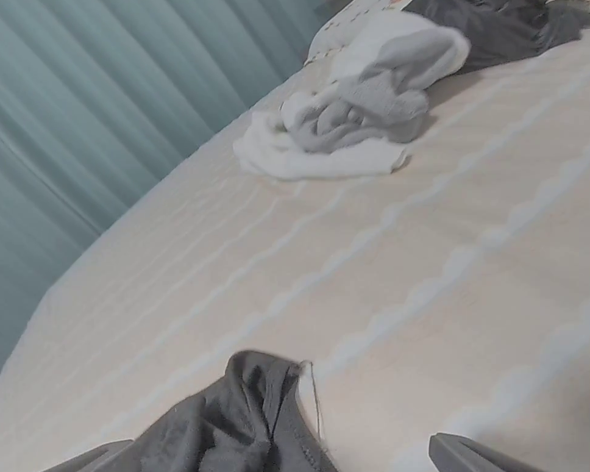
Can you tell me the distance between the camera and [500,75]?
1.061ft

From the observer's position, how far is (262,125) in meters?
0.42

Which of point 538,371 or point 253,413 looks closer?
point 538,371

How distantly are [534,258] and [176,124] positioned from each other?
1578 mm

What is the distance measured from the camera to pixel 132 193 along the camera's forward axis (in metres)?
1.51

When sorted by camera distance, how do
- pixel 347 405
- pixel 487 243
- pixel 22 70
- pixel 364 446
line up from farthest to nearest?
1. pixel 22 70
2. pixel 487 243
3. pixel 347 405
4. pixel 364 446

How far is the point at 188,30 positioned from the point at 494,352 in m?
1.66

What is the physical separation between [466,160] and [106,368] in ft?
1.50

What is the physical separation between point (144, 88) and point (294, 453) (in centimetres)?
161.3

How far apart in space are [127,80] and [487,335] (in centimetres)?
165.3

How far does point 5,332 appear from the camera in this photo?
1555mm

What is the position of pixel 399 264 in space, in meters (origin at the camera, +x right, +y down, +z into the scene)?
(0.070, 0.018, 0.208)

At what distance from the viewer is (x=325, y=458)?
0.13 meters

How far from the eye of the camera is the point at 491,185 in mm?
211

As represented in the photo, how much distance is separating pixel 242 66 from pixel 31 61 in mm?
1008

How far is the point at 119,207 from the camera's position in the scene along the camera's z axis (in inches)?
59.52

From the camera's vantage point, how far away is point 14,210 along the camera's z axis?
1.33 meters

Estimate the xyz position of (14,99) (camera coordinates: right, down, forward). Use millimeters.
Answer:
(-1309, -707, 1143)

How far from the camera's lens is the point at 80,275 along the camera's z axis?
37.52 inches

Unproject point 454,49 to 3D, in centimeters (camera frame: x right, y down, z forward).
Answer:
(17.1, -20.3, 30.2)

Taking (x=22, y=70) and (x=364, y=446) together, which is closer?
(x=364, y=446)

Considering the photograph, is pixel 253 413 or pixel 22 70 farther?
pixel 22 70

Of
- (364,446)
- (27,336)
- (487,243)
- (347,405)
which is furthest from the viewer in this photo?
(27,336)
